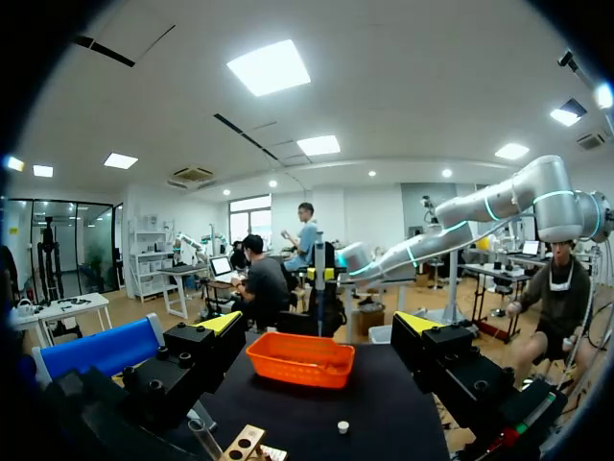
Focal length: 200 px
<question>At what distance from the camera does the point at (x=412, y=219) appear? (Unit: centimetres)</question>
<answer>504.3 centimetres</answer>
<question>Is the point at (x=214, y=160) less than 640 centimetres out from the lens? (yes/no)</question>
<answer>yes</answer>
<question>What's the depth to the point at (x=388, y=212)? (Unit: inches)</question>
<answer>202.9 inches</answer>
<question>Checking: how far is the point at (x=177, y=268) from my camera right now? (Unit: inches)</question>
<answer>109.5 inches</answer>
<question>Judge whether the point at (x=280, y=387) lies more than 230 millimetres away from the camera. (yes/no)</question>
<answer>yes</answer>
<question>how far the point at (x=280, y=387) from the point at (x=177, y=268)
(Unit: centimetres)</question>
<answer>321.5 centimetres</answer>
